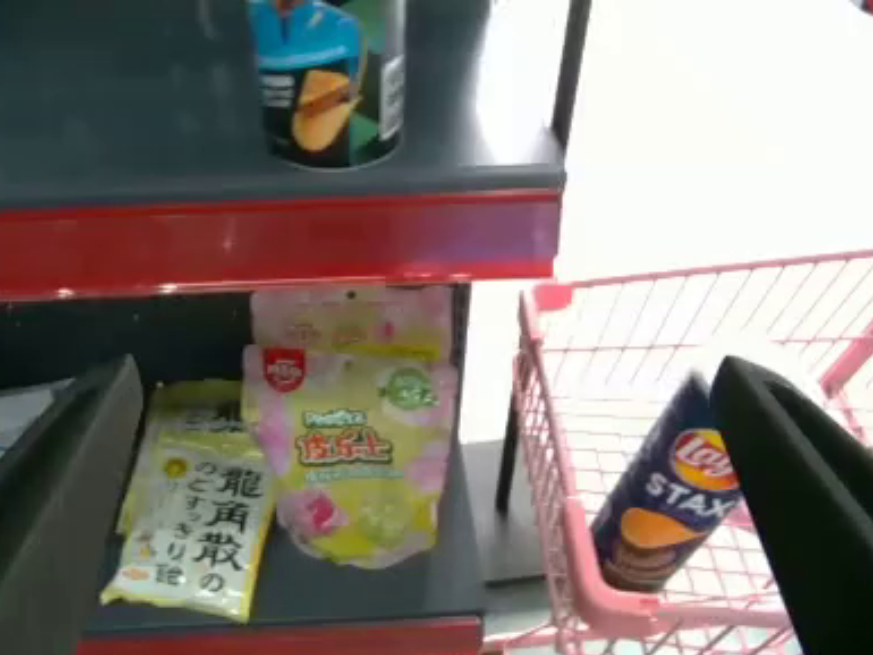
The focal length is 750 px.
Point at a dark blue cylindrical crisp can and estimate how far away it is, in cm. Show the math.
Pixel: (674, 490)
Endpoints: (631, 464), (720, 522)
Span in the image = √((720 − 631)² + (522 − 464)²) = 106 px
True span ≈ 6.3 cm
Depth = focal length × true span / span in the image = 750 × 6.3 / 106 = 44.6 cm
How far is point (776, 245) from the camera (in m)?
1.967
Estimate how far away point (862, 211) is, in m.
2.071
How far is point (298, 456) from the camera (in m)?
0.614
